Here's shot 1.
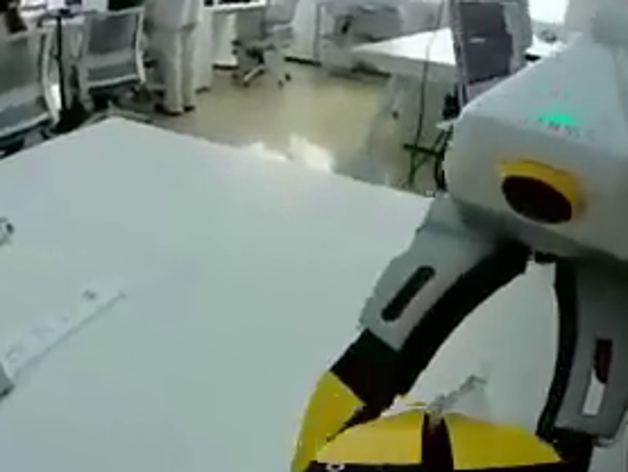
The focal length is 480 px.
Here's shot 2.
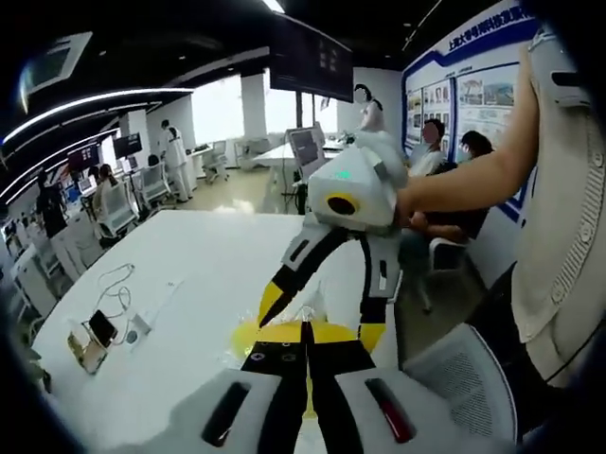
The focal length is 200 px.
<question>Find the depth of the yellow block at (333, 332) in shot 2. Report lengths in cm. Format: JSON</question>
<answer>{"answer_cm": 9.2}</answer>
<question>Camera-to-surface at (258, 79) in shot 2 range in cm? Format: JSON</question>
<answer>{"answer_cm": 387.9}</answer>
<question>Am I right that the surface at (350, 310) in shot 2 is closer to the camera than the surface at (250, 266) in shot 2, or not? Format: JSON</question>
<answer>{"answer": true}</answer>
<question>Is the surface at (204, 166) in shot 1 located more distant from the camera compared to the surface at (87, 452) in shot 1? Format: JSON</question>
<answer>{"answer": true}</answer>
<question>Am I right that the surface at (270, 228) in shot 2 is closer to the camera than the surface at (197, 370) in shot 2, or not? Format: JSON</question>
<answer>{"answer": false}</answer>
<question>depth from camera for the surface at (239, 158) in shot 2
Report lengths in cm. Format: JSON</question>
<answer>{"answer_cm": 458.3}</answer>
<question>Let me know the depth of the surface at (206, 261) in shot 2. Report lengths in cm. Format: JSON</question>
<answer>{"answer_cm": 58.2}</answer>
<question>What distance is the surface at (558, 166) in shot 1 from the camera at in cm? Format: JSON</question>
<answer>{"answer_cm": 11.4}</answer>
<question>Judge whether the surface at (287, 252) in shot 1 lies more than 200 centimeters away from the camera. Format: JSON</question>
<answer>{"answer": false}</answer>
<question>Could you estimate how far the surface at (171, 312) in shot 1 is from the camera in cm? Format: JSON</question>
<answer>{"answer_cm": 54.0}</answer>
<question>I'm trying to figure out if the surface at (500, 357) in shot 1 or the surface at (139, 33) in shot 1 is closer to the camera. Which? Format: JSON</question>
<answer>{"answer": "surface at (500, 357) in shot 1"}</answer>
